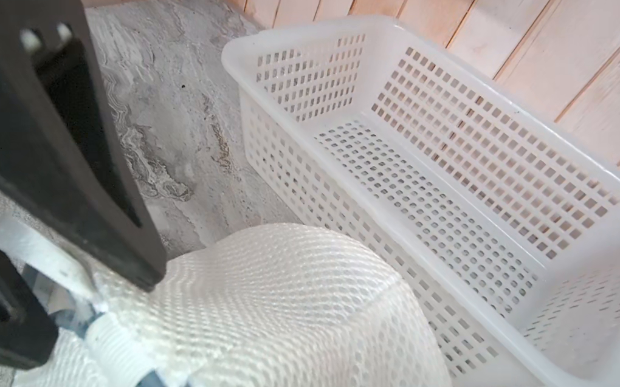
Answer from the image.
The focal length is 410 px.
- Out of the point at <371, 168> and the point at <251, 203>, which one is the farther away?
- The point at <371, 168>.
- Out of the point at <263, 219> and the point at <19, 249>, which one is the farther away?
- The point at <263, 219>.
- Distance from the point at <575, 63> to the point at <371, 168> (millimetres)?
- 223 mm.
